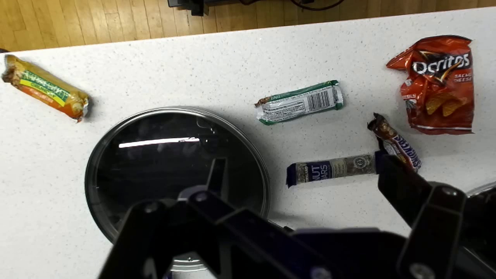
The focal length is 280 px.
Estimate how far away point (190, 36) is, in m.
0.416
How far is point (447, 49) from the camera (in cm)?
40.6
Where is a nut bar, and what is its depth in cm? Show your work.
Pixel: (333, 168)
Endpoints: (287, 175), (375, 162)
Span in pixels = √((375 − 287)² + (175 − 162)²) = 89 px
Real span ≈ 14.7 cm
Distance = focal length × real span / span in pixels = 280 × 14.7 / 89 = 46.2 cm
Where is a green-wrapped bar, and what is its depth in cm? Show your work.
Pixel: (300, 104)
Endpoints: (257, 112), (341, 93)
Span in pixels = √((341 − 257)² + (112 − 93)²) = 86 px
Real span ≈ 13.2 cm
Distance = focal length × real span / span in pixels = 280 × 13.2 / 86 = 43.0 cm
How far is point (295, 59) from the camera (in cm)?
42.8
